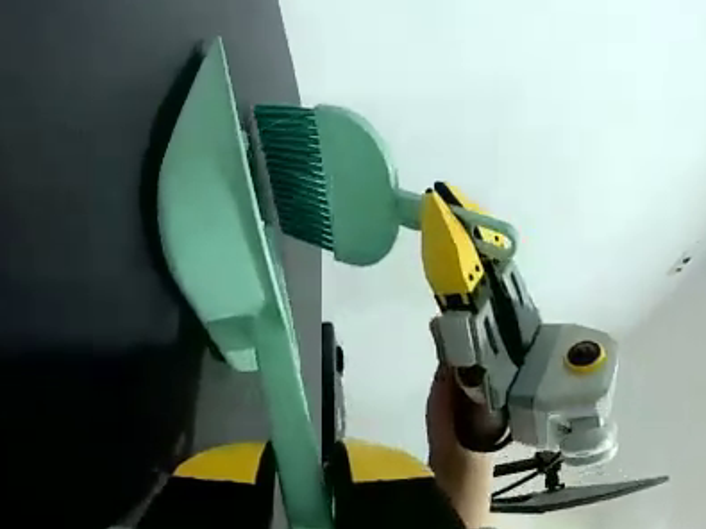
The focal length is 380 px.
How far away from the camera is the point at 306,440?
105 millimetres

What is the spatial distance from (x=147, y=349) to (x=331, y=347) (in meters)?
1.224

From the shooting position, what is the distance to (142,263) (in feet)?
0.344

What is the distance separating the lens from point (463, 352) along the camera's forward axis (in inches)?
8.15

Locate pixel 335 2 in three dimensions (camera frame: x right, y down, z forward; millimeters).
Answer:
(-13, -397, 476)

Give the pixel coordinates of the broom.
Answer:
(329, 179)

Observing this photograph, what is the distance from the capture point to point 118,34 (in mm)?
83

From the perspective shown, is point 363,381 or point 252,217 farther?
point 363,381

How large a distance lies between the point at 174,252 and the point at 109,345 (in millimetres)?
36

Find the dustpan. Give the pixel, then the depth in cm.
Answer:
(213, 209), 10.7 cm

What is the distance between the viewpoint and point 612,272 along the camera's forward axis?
1.168 meters

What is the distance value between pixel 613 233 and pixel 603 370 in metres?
1.051

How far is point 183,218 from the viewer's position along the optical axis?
106 millimetres

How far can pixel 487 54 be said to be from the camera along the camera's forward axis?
0.558 meters

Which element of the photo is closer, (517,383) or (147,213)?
(147,213)

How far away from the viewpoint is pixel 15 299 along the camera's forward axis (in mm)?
52

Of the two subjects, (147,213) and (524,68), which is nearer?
(147,213)

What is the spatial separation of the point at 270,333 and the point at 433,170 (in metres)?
0.734

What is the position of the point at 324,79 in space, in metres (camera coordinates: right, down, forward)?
(-0.041, -0.317, 0.594)
